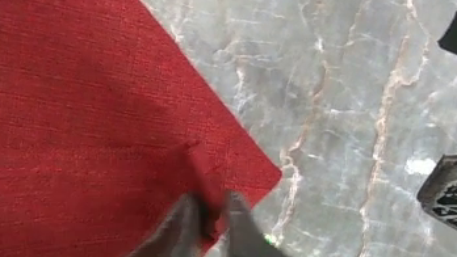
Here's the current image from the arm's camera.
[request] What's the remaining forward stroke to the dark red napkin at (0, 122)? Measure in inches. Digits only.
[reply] 0.6
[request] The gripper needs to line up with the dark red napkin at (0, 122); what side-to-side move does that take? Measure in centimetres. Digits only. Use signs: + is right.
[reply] -5.8
